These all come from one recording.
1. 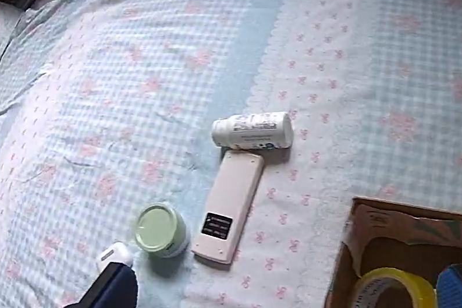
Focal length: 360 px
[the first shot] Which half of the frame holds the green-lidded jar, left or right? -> Left
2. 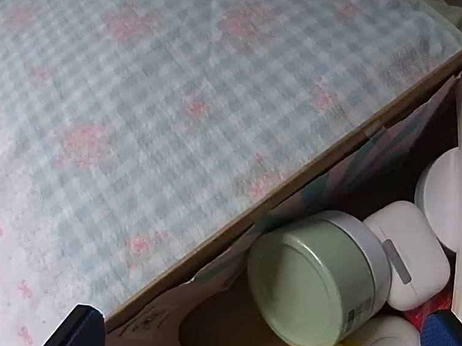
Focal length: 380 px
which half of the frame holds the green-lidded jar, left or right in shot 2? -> Right
